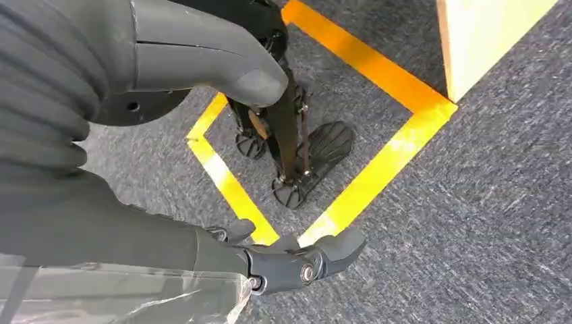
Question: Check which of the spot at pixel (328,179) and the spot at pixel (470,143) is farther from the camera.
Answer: spot at pixel (328,179)

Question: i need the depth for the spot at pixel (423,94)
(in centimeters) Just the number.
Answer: 59.1

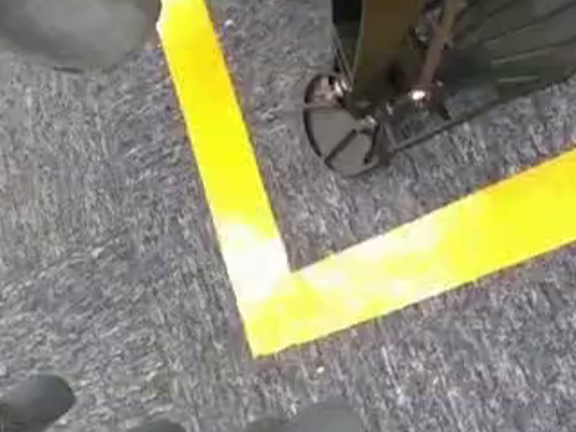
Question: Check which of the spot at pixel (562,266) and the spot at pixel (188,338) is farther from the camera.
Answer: spot at pixel (188,338)

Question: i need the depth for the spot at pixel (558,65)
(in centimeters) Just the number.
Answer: 57.6

